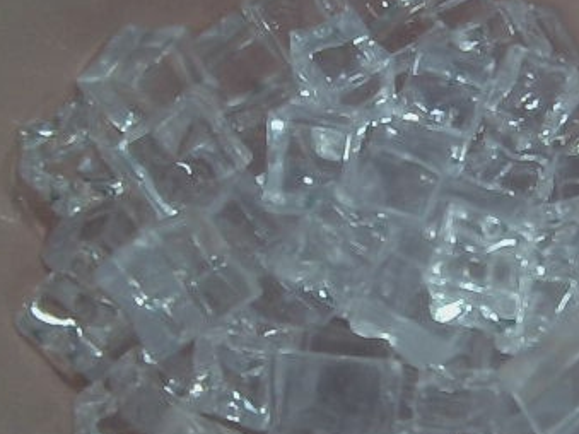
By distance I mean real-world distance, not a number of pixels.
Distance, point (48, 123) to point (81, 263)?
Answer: About 3.7 centimetres.
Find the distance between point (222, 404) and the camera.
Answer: About 18.0 centimetres.
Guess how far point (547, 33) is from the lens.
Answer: About 21.8 centimetres.
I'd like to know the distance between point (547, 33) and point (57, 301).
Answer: About 14.6 centimetres.
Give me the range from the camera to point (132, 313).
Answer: About 18.4 centimetres.
